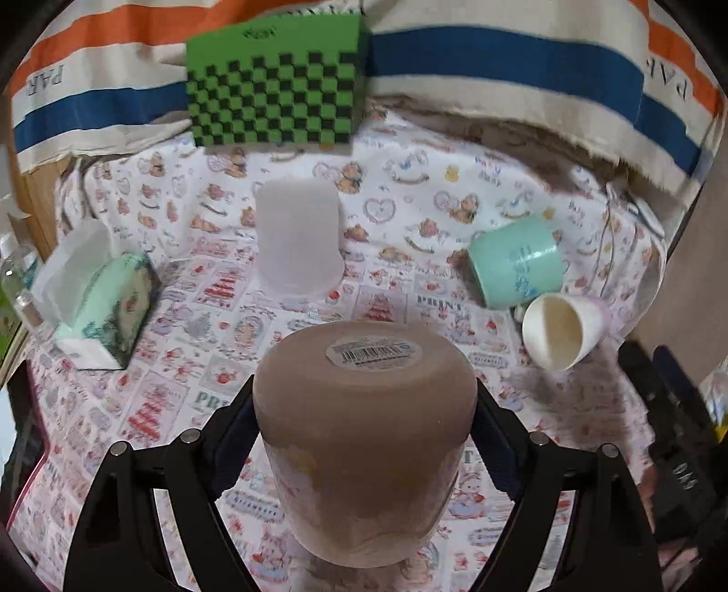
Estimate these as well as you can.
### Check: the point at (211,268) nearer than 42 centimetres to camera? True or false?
true

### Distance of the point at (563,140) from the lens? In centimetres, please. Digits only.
29.8

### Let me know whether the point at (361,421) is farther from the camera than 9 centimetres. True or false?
false

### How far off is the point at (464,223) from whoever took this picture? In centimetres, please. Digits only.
30.1

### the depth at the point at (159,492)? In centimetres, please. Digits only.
13.3

